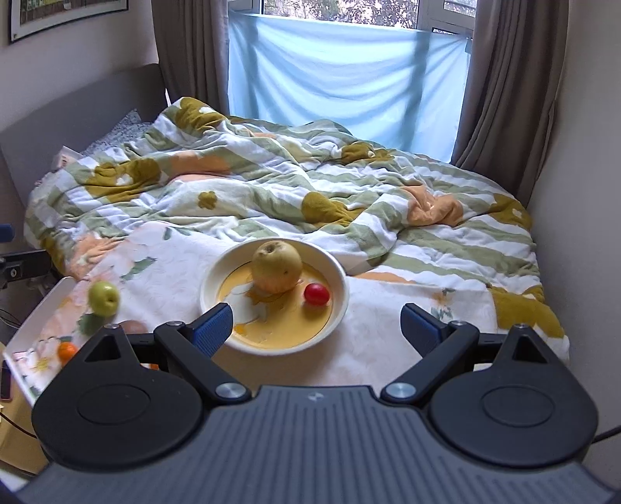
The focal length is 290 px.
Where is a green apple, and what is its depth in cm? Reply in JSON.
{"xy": [103, 297], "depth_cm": 32.3}
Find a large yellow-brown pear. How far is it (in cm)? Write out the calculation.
Position in the image: (276, 266)
Endpoints: (274, 240), (279, 293)
Apparent span = √((279 - 274)² + (293 - 240)²) = 53 px
Physical span ≈ 7.2 cm
Depth = focal length · physical span / apparent span = 290 · 7.2 / 53 = 39.4 cm
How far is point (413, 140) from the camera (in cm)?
142.0
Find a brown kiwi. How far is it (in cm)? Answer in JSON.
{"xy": [130, 327], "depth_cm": 30.3}
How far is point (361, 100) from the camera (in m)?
1.382
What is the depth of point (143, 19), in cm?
110.0
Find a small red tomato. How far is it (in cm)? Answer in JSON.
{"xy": [316, 294], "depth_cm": 37.5}
